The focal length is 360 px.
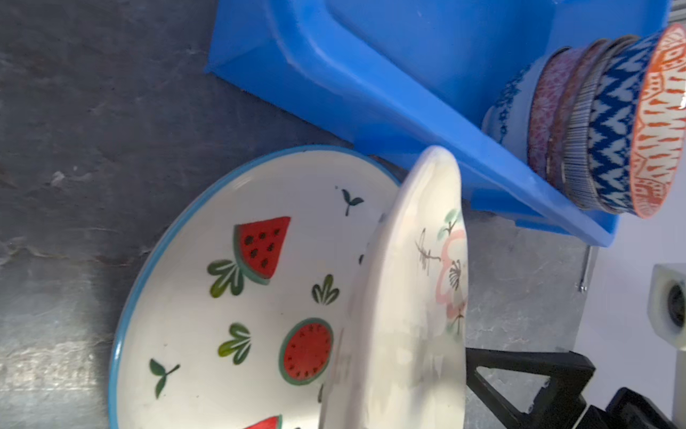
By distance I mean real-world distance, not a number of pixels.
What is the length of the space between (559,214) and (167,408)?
0.249 meters

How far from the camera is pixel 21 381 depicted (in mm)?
138

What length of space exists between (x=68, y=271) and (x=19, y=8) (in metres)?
0.094

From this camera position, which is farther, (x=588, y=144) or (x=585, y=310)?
(x=585, y=310)

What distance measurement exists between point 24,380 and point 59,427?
0.027 metres

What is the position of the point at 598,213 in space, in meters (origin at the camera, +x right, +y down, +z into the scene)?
(0.220, 0.001, 0.325)

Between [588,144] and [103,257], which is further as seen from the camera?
[588,144]

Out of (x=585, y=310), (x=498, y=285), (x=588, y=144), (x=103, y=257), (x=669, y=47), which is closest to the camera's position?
(x=103, y=257)

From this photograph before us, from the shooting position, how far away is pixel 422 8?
0.888 ft

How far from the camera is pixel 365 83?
0.383ft

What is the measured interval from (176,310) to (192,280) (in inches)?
0.56

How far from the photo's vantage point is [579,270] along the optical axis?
0.617 metres

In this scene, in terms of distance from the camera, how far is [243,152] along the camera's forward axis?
0.642 ft

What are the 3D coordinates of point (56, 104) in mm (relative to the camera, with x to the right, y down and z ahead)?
(-114, -40, 141)

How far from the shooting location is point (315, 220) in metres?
0.203

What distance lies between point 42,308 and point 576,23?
1.601 feet

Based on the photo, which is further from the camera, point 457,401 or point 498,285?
point 498,285

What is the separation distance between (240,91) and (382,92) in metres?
0.099

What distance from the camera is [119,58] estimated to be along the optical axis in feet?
0.507

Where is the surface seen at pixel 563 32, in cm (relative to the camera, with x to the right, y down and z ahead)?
(22.4, -17.2, 40.0)

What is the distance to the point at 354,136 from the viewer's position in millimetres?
219

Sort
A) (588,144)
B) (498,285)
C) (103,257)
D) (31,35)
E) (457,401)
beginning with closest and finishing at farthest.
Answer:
(31,35), (103,257), (457,401), (588,144), (498,285)

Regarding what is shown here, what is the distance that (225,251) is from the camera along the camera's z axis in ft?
0.548
